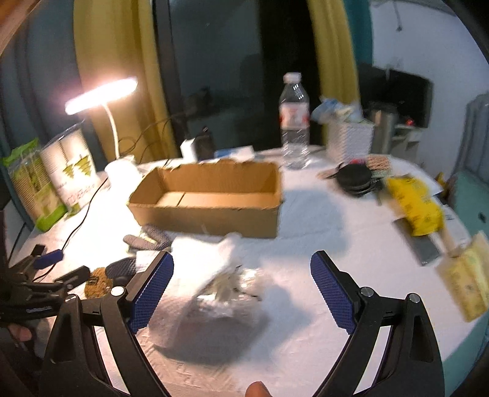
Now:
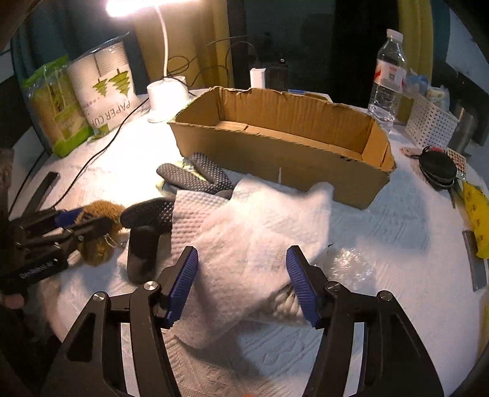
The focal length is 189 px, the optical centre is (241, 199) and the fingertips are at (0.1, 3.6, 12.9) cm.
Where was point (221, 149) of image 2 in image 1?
[163, 217]
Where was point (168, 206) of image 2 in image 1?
[133, 262]
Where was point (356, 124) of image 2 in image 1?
[262, 173]
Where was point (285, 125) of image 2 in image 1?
[210, 187]
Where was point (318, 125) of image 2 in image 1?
[234, 181]
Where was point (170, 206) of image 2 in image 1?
[134, 261]
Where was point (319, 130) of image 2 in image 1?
[236, 185]
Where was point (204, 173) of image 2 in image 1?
[153, 237]
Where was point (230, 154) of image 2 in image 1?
[169, 220]
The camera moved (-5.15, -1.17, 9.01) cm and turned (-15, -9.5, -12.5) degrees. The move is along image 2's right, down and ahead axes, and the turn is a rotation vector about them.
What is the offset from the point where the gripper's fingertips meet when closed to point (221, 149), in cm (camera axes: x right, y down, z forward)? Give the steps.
Same point in image 1: (163, 217)
Lens distortion: too large to triangulate
Estimated depth ≈ 20.6 cm
Right of the camera ≈ -2.2 cm
Down from the camera ≈ -5.7 cm
From the fingertips = (right, down, depth) − fingertips = (-2.2, -5.7, 20.6) − (0.1, 3.6, 12.9) = (-2.3, -9.3, 7.7) cm
Between the fingers? no
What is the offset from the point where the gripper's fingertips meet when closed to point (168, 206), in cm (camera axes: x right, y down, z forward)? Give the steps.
Same point in image 1: (133, 262)
Lens distortion: too large to triangulate
Estimated depth ≈ 15.1 cm
Right of the camera ≈ -6.1 cm
Down from the camera ≈ 0.6 cm
From the fingertips = (right, down, depth) − fingertips = (-6.1, 0.6, 15.1) − (0.1, 3.6, 12.9) = (-6.2, -3.0, 2.2) cm
Between the fingers? no
